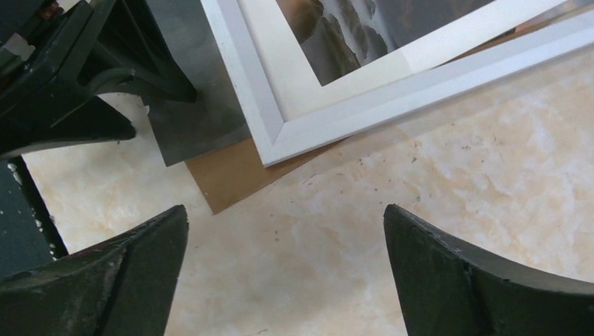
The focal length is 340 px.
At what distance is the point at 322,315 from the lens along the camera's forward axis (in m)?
0.244

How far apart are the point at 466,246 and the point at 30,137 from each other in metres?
0.198

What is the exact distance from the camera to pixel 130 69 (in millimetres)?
158

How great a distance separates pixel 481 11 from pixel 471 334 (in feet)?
0.864

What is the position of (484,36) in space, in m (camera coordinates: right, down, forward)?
(0.146, -0.102, 0.258)

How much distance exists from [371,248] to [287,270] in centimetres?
6.5

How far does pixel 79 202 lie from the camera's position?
243 mm

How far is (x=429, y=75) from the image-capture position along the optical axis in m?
0.239

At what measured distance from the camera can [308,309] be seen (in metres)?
0.244

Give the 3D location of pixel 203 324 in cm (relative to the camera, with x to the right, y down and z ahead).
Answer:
(-6.8, 11.3, 24.1)

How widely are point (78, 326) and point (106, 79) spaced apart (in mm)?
96

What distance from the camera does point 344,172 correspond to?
0.251 m

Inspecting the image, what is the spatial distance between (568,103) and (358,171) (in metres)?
0.175

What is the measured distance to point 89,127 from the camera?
203mm

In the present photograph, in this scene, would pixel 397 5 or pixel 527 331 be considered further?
pixel 397 5

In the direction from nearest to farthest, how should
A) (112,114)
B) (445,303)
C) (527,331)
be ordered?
1. (527,331)
2. (445,303)
3. (112,114)

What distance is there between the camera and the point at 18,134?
6.14 inches

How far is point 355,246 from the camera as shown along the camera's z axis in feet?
0.814

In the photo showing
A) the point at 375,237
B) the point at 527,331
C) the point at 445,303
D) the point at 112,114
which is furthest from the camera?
the point at 375,237

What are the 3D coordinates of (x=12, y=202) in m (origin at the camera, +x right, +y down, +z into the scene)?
(-0.208, 0.025, 0.240)

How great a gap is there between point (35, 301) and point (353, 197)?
210 millimetres

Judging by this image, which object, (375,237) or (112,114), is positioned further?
(375,237)
